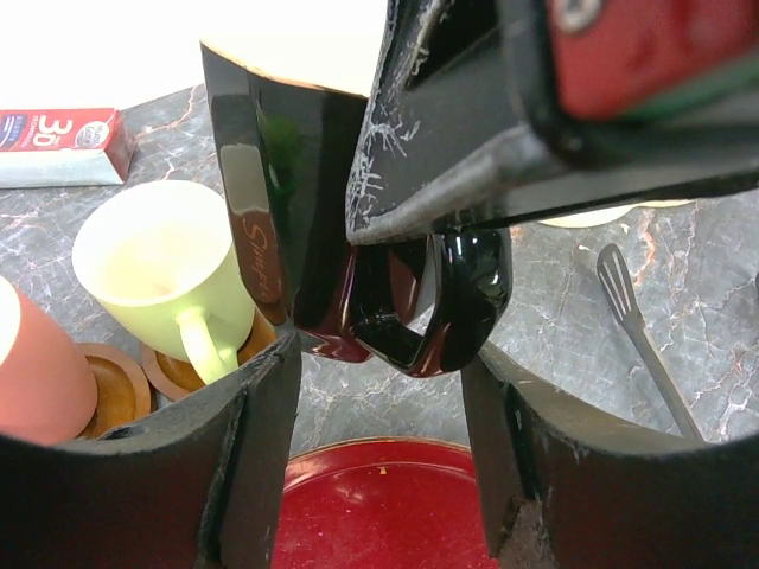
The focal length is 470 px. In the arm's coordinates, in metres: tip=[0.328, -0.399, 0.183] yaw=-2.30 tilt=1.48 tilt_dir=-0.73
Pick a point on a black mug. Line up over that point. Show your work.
Black mug: at (285, 213)
Spot straight below the gripper: (380, 347)
Error right in the picture ≈ -0.023 m
Error up in the picture ≈ 0.005 m
Picture right, in the arm's axes = (cos(yaw), sin(yaw)) = (cos(-2.30), sin(-2.30)) = (-0.666, -0.746)
Picture up, in the arm's axes = (-sin(yaw), cos(yaw)) = (0.746, -0.666)
Move = error right · picture right + error up · picture up = -0.023 · (-0.666, -0.746) + 0.005 · (0.746, -0.666) = (0.019, 0.014) m
Goal = tip + move = (0.328, -0.399) + (0.019, 0.014) = (0.347, -0.385) m
Distance to move = √(0.019² + 0.014²) = 0.024 m
Lined up before the move (within 0.02 m)? 0.024 ≥ 0.02, so no
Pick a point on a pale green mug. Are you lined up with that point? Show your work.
Pale green mug: at (166, 267)
Spot straight below the gripper: (380, 347)
Error right in the picture ≈ -0.131 m
Error up in the picture ≈ 0.106 m
Picture right, in the arm's axes = (cos(yaw), sin(yaw)) = (cos(-2.30), sin(-2.30)) = (-0.666, -0.746)
Picture up, in the arm's axes = (-sin(yaw), cos(yaw)) = (0.746, -0.666)
Move = error right · picture right + error up · picture up = -0.131 · (-0.666, -0.746) + 0.106 · (0.746, -0.666) = (0.166, 0.027) m
Goal = tip + move = (0.328, -0.399) + (0.166, 0.027) = (0.494, -0.372) m
Distance to move = √(0.166² + 0.027²) = 0.168 m
Lined up (within 0.02 m)? 0.168 ≥ 0.02, so no
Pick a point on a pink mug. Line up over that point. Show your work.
Pink mug: at (34, 368)
Spot straight below the gripper: (380, 347)
Error right in the picture ≈ -0.166 m
Error up in the picture ≈ 0.027 m (measured parallel to the ground, though from here the point appears below the landing spot)
Picture right, in the arm's axes = (cos(yaw), sin(yaw)) = (cos(-2.30), sin(-2.30)) = (-0.666, -0.746)
Picture up, in the arm's axes = (-sin(yaw), cos(yaw)) = (0.746, -0.666)
Move = error right · picture right + error up · picture up = -0.166 · (-0.666, -0.746) + 0.027 · (0.746, -0.666) = (0.131, 0.106) m
Goal = tip + move = (0.328, -0.399) + (0.131, 0.106) = (0.459, -0.293) m
Distance to move = √(0.131² + 0.106²) = 0.169 m
Lined up before the move (within 0.02 m)? 0.169 ≥ 0.02, so no
